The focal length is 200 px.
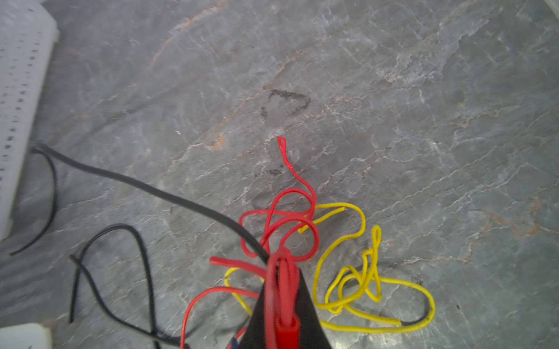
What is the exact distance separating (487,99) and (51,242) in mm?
437

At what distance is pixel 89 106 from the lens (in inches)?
9.28

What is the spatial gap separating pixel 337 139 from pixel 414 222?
0.09 metres

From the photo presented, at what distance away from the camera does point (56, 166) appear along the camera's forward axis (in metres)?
0.23

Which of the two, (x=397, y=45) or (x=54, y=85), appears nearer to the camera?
(x=397, y=45)

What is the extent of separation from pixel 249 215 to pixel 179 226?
71 millimetres

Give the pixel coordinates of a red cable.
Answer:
(284, 272)

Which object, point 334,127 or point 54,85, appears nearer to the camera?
point 334,127

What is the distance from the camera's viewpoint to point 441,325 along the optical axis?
13.9 centimetres

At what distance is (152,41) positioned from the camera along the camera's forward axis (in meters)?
0.24

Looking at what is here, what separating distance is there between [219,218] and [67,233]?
0.17 m

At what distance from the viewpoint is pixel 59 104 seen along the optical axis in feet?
0.81

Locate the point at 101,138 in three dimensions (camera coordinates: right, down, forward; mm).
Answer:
(-207, -31, 224)

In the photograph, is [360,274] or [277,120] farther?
[277,120]

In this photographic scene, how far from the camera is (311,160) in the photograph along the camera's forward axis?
176mm

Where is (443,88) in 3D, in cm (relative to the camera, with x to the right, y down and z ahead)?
(13.7, -6.3, 16.6)

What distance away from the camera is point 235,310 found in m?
0.17

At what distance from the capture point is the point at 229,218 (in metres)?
0.18
